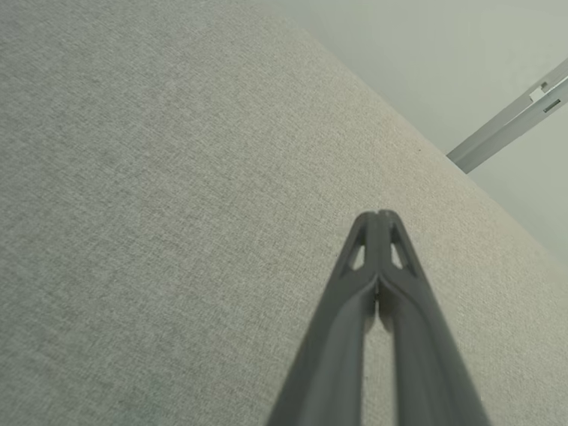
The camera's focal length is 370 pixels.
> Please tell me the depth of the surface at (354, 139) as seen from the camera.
33.3cm.
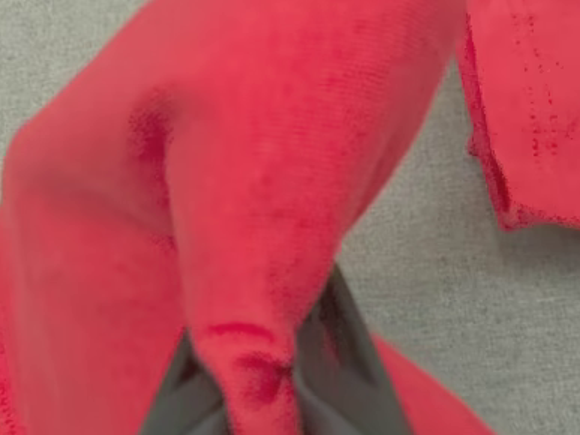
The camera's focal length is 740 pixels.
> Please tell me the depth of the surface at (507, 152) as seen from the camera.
20.2cm.
